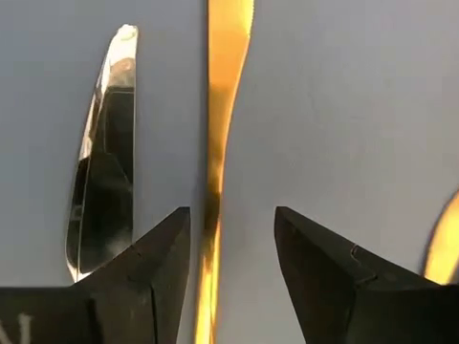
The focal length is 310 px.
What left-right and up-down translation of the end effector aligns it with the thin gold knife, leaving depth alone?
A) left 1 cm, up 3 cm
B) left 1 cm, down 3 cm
A)
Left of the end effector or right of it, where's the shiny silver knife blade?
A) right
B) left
B)
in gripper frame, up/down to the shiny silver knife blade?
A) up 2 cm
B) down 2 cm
A)
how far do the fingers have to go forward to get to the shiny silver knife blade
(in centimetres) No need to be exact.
1 cm
